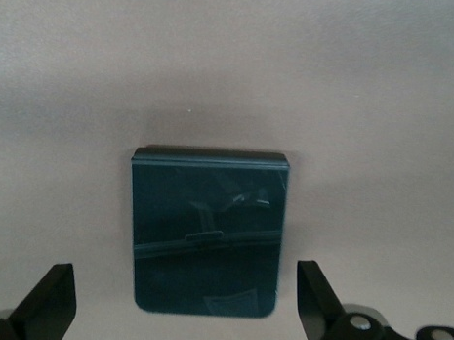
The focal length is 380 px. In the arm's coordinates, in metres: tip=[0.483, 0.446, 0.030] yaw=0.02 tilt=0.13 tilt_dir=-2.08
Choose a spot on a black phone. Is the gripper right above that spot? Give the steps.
Black phone: pixel (209, 233)
Spot straight below the gripper: (190, 250)
Offset right in the image: about 0.009 m
Offset up in the image: about 0.010 m
Image right, in the arm's axes = (cos(yaw), sin(yaw)) = (cos(0.02), sin(0.02)) = (1.000, 0.020)
Image up, in the arm's axes = (-sin(yaw), cos(yaw)) = (-0.020, 1.000)
Move = offset right * image right + offset up * image up = 0.009 * (1.000, 0.020) + 0.010 * (-0.020, 1.000) = (0.009, 0.010) m
New position = tip + move = (0.483, 0.446) + (0.009, 0.010) = (0.492, 0.456) m
Length of the move = sqrt(0.009^2 + 0.010^2) = 0.013 m
Lined up (within 0.02 m)? 0.013 < 0.02, so yes
